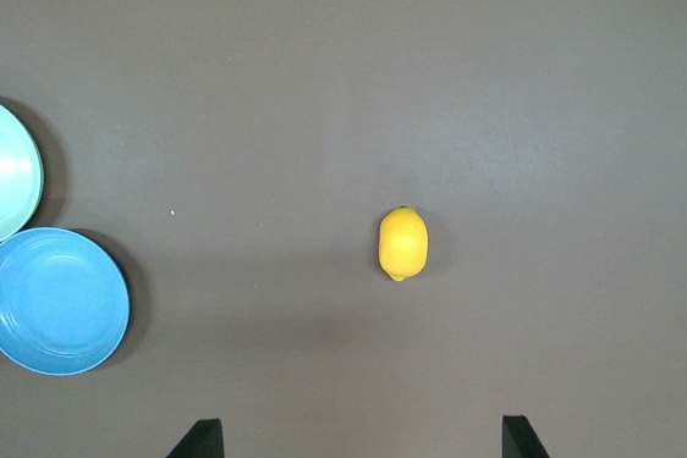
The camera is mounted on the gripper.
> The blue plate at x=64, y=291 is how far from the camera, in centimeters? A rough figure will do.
about 63 cm
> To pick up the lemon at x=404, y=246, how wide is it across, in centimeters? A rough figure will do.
about 6 cm
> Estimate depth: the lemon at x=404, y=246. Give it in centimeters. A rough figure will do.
about 56 cm
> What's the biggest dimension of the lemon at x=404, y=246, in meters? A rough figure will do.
about 0.09 m
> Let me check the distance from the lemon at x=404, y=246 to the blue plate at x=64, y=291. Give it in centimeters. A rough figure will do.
about 46 cm
